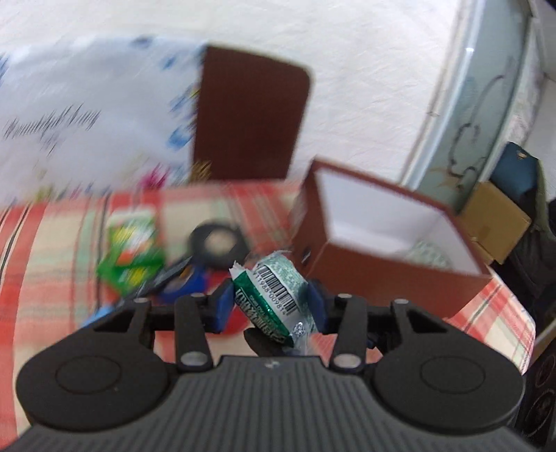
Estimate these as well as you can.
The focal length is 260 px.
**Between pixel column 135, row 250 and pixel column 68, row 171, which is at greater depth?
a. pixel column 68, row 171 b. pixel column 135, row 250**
a.

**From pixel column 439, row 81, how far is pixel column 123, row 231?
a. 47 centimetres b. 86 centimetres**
b.

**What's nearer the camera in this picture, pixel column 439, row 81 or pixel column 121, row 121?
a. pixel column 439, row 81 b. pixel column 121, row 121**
b.

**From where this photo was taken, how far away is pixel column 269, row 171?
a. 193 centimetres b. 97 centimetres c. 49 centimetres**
c.

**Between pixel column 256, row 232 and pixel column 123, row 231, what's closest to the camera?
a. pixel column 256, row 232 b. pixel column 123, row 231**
b.

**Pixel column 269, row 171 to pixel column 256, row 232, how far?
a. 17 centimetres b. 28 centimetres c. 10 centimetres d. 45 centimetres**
a.

